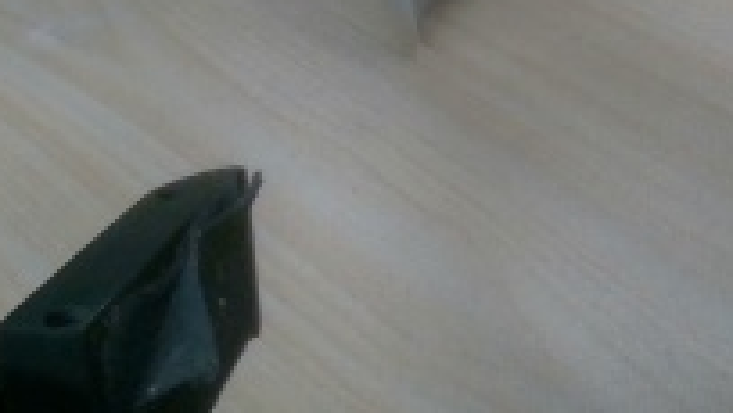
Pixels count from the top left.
<question>In terms of depth, which comes first from the camera: pixel [508, 260] or pixel [508, 62]?</question>
<answer>pixel [508, 260]</answer>
<question>What's the depth of pixel [605, 238] in this frame? Answer in centimeters. Just the number.</question>
<answer>14.2</answer>
<question>Pixel [508, 260] is how far from pixel [113, 19]? Answer in centimeters. Just the number.</question>
<answer>12.0</answer>
<question>camera to pixel [141, 224] distance pls
Answer in centimeters. Just the number.</question>
<answer>8.4</answer>
<question>What's the depth to pixel [583, 145]? Answer in centimeters. Just the number.</question>
<answer>15.3</answer>
<question>How far is pixel [698, 238] from me, looking through this camera? Answer in centimeters. Just the number.</question>
<answer>13.8</answer>
<question>distance from camera to pixel [113, 19]? Answer in centimeters. Just the number.</question>
<answer>20.2</answer>
